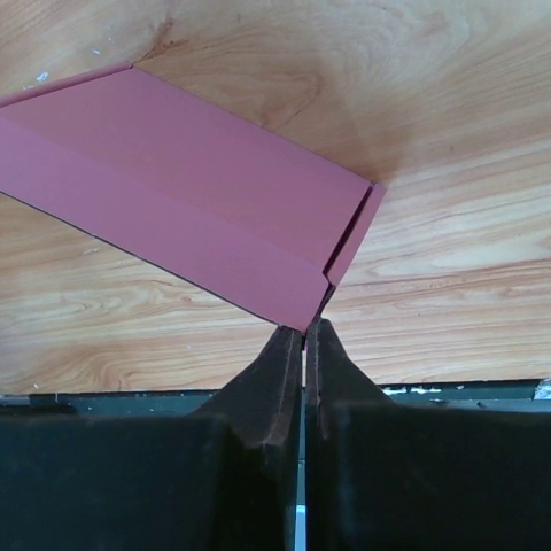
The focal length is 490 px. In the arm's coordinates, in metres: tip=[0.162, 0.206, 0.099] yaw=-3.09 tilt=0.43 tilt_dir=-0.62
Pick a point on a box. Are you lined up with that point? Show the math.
Box: pixel (167, 211)
Spot straight below the gripper: (360, 202)
Error right in the picture: about -0.042 m
Error up in the picture: about 0.028 m
Picture right, in the arm's axes = (cos(yaw), sin(yaw)) = (cos(-3.09), sin(-3.09)) = (-0.999, -0.052)
Picture up, in the arm's axes = (-sin(yaw), cos(yaw)) = (0.052, -0.999)
Move = error right * picture right + error up * picture up = -0.042 * (-0.999, -0.052) + 0.028 * (0.052, -0.999) = (0.043, -0.026) m
Target = tip + move = (0.162, 0.206) + (0.043, -0.026) = (0.205, 0.180) m
Distance to move = sqrt(0.043^2 + (-0.026)^2) = 0.050 m
Lined up (within 0.02 m)? 0.050 >= 0.02, so no
